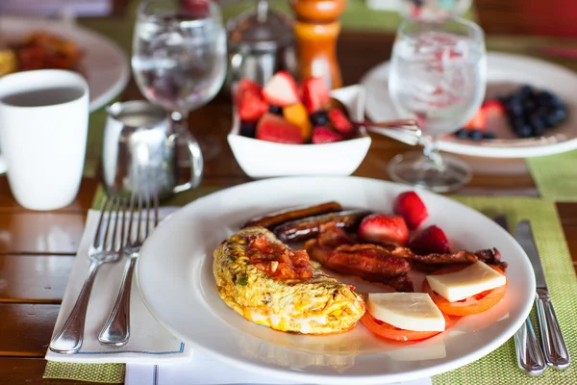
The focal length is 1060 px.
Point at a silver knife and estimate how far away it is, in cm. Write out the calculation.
Location: (526, 336)
Endpoints: (499, 215), (534, 374)
Size in the image = sqrt((534 - 499)^2 + (374 - 215)^2) = 163 px
Actual size: about 11.6 cm
Distance from the camera = focal length * actual size / size in the image = 1060 * 11.6 / 163 = 75.4 cm
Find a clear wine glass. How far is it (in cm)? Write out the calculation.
Location: (437, 95)
Endpoints: (429, 188), (444, 22)
Size in the image = sqrt((444 - 429)^2 + (188 - 22)^2) = 167 px
Actual size: about 15.3 cm
Distance from the camera = focal length * actual size / size in the image = 1060 * 15.3 / 167 = 97.1 cm
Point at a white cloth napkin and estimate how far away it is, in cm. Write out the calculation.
Location: (102, 306)
Endpoints: (77, 254), (146, 362)
Size in the image = sqrt((146 - 77)^2 + (362 - 254)^2) = 128 px
Actual size: about 9.2 cm
Distance from the camera = focal length * actual size / size in the image = 1060 * 9.2 / 128 = 76.2 cm
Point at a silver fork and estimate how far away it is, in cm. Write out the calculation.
Location: (97, 260)
Endpoints: (62, 352), (120, 198)
Size in the image = sqrt((120 - 62)^2 + (352 - 198)^2) = 165 px
Actual size: about 12.1 cm
Distance from the camera = focal length * actual size / size in the image = 1060 * 12.1 / 165 = 77.7 cm
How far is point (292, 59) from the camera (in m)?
1.149
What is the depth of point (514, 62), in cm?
122.9
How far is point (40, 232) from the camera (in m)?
0.900
